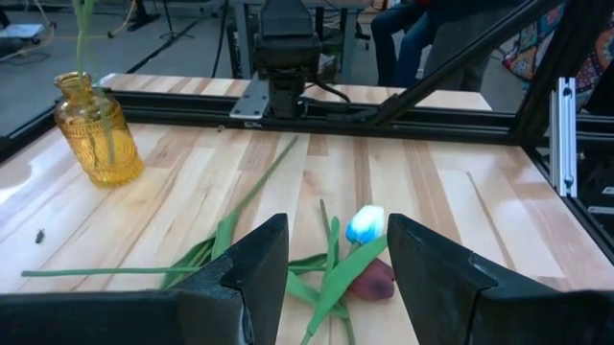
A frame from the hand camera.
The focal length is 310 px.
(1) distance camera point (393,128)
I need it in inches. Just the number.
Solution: 18
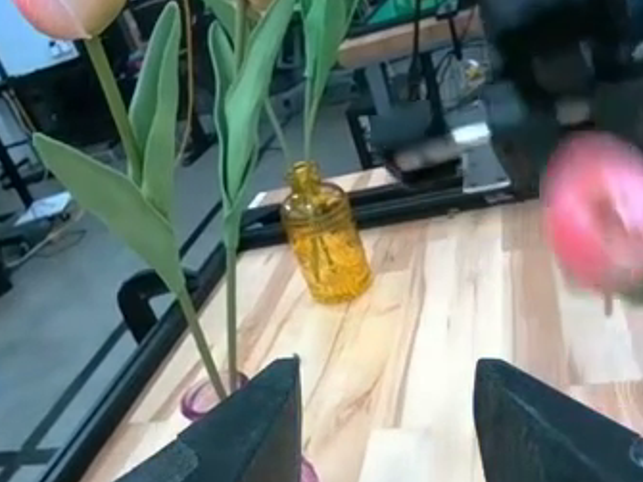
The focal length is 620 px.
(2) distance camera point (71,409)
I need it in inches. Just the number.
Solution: 88
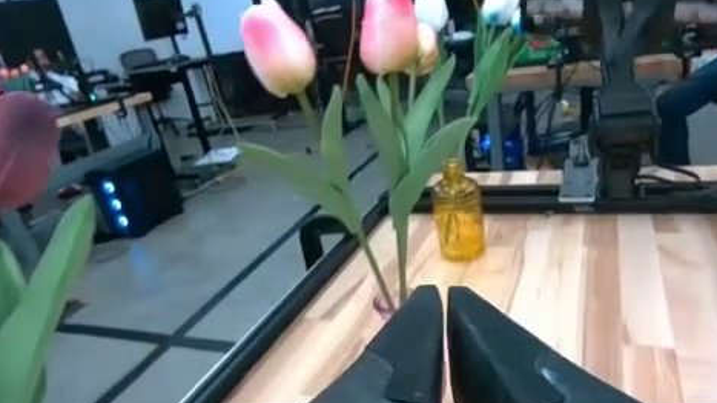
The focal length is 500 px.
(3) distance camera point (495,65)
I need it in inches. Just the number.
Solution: 22
